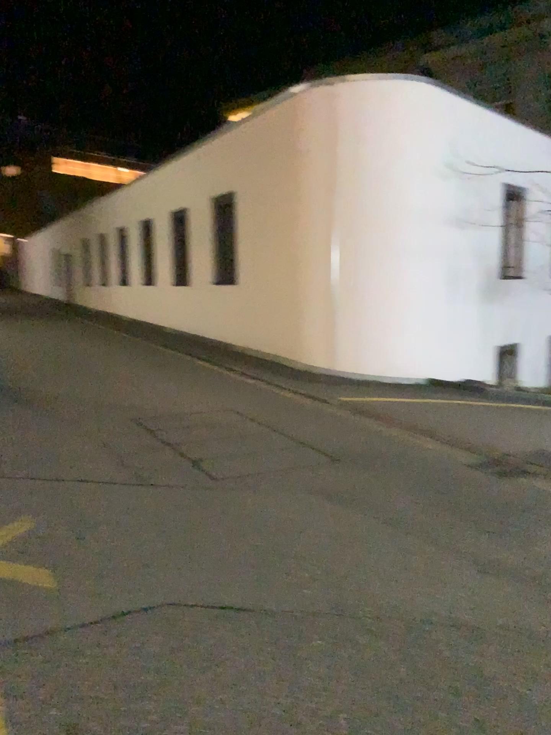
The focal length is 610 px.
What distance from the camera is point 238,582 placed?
3.10m

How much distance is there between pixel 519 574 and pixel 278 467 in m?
2.11

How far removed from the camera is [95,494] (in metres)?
4.23

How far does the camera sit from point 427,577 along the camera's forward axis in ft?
10.5

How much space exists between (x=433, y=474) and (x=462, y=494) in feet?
1.47

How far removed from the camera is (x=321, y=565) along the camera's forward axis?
331cm

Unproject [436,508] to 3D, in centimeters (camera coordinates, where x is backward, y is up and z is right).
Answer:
(-417, -101, 110)

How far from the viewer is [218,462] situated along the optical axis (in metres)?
5.00

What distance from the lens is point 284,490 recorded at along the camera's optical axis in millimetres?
4434

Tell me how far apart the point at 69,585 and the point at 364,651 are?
1472mm

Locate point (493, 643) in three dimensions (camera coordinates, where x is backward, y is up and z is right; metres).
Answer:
(-2.66, -1.23, 0.95)

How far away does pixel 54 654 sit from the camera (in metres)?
2.49

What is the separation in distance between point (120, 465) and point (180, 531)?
1.33 m

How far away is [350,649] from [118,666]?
0.96m

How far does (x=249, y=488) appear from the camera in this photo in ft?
14.6

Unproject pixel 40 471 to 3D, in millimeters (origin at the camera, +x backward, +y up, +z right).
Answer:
(-4641, -845, -1776)

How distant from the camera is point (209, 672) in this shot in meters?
2.41
